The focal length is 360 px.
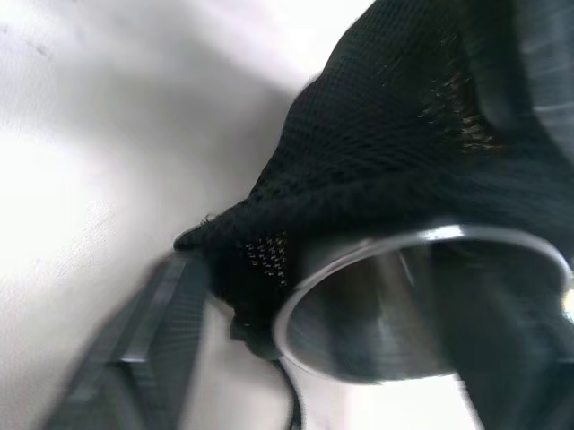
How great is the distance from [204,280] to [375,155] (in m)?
0.049

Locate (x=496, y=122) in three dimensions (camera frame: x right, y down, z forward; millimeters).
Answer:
(40, -17, 65)

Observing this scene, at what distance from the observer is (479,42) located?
6.3 centimetres

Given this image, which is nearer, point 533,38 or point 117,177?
point 533,38

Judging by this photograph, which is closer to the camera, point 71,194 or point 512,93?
point 512,93

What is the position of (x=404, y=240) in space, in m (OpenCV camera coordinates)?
(0.024, 0.005, 0.069)

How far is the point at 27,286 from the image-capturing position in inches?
3.30

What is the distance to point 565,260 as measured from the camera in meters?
0.066

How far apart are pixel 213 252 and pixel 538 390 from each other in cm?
6.8

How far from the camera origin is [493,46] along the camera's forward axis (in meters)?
0.061

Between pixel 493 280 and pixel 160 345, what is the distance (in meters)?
0.065

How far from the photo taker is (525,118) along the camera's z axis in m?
0.062

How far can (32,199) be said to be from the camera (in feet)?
0.296

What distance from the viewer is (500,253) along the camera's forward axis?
69mm

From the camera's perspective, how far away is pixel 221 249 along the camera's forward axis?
0.277 ft

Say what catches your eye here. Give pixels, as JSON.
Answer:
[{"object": "black drawstring pouch", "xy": [404, 134]}]
